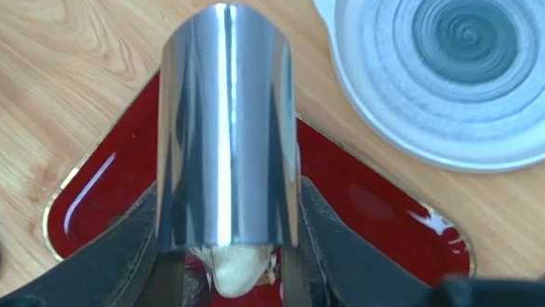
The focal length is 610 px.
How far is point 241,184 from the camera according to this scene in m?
0.11

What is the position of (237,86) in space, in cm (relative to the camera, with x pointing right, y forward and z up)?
(-0.7, 11.8, 1.3)

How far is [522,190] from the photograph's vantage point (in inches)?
15.68

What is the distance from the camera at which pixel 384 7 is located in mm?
417

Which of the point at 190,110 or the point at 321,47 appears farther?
the point at 321,47

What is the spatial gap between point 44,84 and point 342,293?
0.40m

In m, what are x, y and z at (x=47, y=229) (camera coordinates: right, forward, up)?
(-0.146, 0.384, -0.049)

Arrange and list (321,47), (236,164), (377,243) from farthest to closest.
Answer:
(321,47)
(377,243)
(236,164)

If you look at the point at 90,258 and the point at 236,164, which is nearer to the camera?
the point at 90,258

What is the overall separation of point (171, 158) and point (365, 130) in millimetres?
304

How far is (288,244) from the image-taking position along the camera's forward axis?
0.345ft

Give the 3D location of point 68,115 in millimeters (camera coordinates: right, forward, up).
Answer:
(-146, 420, 27)

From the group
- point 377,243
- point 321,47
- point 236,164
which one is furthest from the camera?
point 321,47

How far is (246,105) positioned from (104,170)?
31.2 cm

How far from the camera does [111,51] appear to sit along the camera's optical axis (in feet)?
1.41

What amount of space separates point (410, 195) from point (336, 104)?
0.08 meters

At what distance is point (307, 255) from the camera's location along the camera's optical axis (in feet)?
0.31

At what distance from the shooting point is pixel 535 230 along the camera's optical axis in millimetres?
393

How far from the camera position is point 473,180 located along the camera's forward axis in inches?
15.79

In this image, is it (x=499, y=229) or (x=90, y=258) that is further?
(x=499, y=229)

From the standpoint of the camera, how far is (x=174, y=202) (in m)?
0.11

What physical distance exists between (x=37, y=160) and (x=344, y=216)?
0.705 ft

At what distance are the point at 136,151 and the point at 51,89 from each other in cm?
8.1
